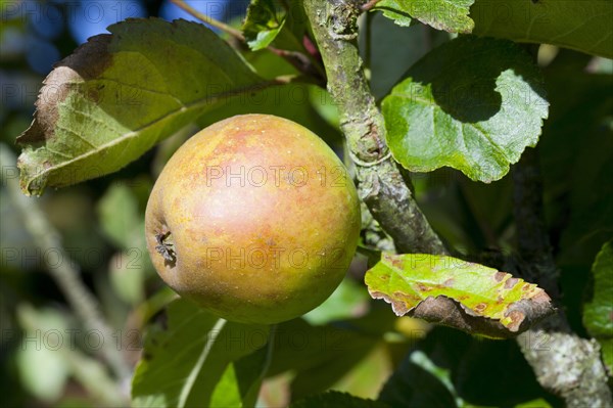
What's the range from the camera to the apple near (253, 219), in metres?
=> 0.351 metres
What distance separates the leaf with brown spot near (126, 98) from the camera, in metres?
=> 0.399 metres
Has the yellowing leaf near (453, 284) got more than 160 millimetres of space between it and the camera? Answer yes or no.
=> yes
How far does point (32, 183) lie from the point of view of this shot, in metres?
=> 0.383 metres
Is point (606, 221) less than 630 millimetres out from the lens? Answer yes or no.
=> yes
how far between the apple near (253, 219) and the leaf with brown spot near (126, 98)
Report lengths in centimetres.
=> 7.8 centimetres
